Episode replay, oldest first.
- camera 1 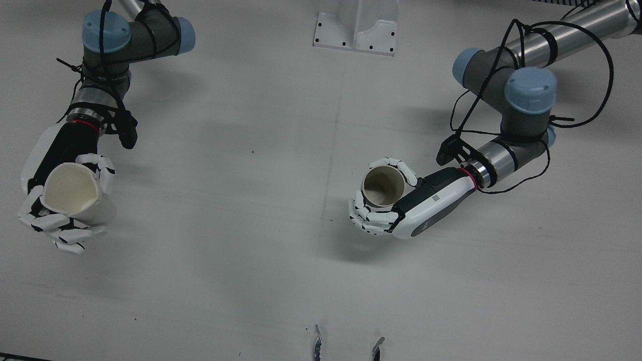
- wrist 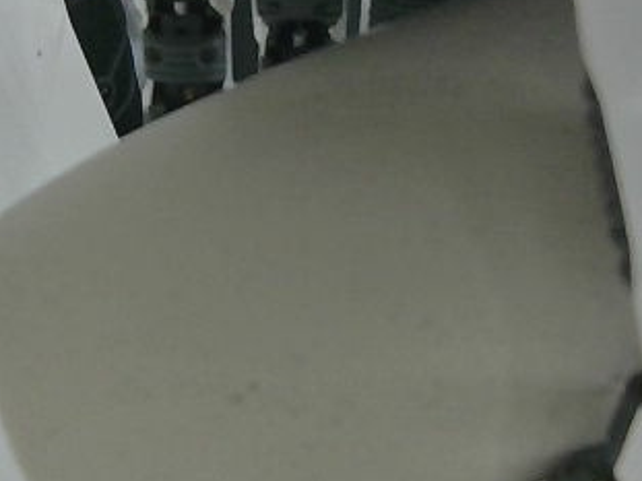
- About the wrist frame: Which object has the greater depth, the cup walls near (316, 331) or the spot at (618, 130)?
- the cup walls near (316, 331)
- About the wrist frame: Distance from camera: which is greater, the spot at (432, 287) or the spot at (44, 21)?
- the spot at (44, 21)
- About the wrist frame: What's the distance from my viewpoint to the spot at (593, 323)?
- 0.10 m
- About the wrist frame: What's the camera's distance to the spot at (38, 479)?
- 0.12 m
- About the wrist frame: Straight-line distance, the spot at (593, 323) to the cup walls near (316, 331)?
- 0.03 m
